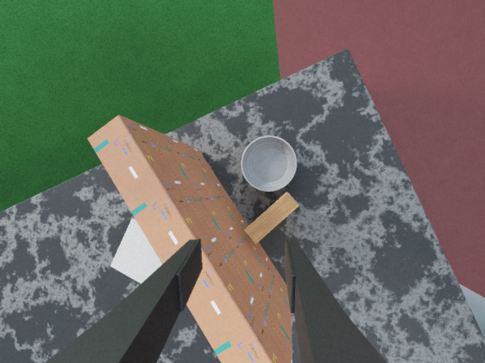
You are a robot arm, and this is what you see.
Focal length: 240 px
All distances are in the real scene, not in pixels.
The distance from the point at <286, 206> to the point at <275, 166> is 77 mm.
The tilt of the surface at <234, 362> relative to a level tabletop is 0°.
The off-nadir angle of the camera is 12°.
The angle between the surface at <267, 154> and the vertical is 90°.
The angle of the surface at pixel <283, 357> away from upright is 0°.
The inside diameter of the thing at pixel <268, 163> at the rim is 68 mm.
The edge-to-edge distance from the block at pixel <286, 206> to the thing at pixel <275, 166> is 7 mm.
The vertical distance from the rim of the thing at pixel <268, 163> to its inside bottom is 18 mm.
